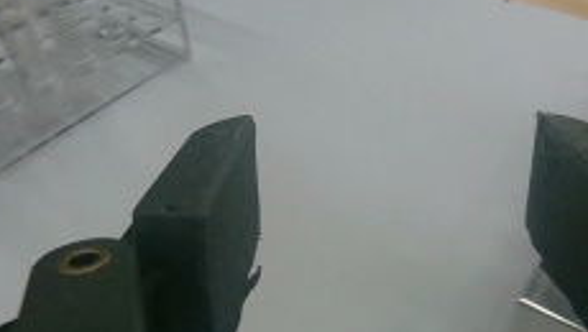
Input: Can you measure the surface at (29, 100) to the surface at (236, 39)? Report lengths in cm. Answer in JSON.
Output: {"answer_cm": 14}
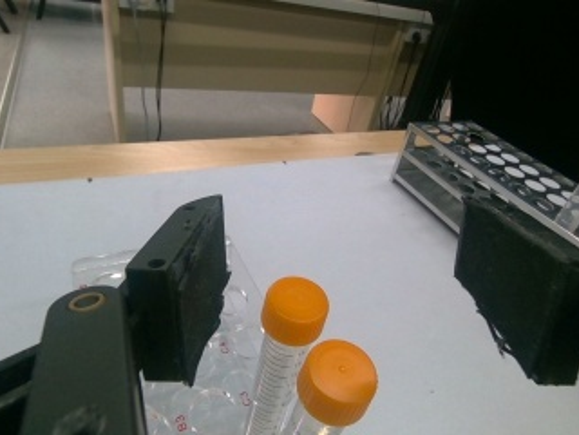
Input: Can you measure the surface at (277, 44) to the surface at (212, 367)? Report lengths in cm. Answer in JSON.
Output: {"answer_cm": 154}
